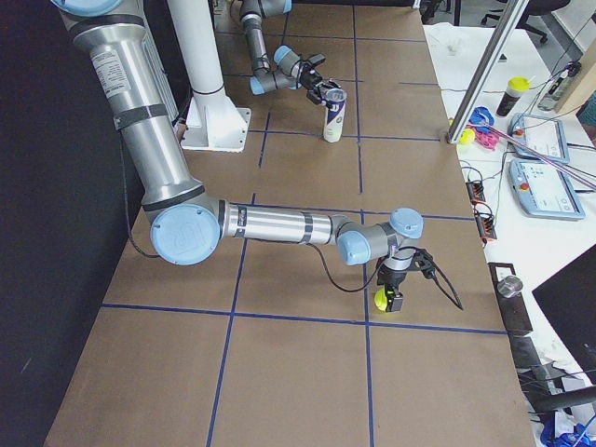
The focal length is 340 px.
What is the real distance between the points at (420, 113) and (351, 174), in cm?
50.8
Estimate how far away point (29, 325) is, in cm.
87.7
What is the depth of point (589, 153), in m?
1.561
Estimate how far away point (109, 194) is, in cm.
119.2
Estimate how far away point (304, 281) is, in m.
1.083
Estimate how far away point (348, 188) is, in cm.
130.3
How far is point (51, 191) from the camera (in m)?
0.899
